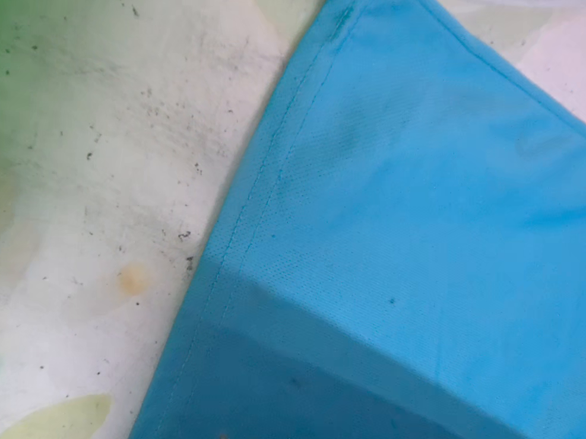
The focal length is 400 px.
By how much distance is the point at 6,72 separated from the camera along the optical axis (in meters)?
0.136

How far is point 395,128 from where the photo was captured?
7.59 inches

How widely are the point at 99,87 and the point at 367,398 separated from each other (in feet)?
0.561

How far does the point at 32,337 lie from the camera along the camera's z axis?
0.139 metres

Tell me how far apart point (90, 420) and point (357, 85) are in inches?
6.84

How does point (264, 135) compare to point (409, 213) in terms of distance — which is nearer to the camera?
point (264, 135)

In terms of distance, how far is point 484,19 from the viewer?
0.214 m

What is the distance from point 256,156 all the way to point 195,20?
56 millimetres

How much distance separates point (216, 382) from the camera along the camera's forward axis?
0.162 m

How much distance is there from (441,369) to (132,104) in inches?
7.14

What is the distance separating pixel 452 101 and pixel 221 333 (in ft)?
0.484

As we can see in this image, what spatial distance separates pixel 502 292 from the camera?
0.215 m

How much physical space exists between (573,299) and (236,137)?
197 mm

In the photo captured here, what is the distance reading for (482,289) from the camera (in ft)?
0.692

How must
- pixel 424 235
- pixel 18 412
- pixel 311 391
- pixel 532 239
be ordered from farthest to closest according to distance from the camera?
pixel 532 239, pixel 424 235, pixel 311 391, pixel 18 412

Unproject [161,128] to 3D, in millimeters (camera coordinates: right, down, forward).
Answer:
(-53, -34, 157)

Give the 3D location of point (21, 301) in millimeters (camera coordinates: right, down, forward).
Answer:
(-103, 29, 137)

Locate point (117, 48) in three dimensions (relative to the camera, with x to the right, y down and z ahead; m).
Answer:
(-0.069, -0.061, 0.151)

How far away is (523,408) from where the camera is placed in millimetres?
220

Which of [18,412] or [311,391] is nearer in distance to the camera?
[18,412]

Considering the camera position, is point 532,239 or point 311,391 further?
point 532,239

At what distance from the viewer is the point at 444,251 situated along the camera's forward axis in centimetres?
20.3

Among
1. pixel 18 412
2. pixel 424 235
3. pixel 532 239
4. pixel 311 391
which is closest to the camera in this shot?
pixel 18 412
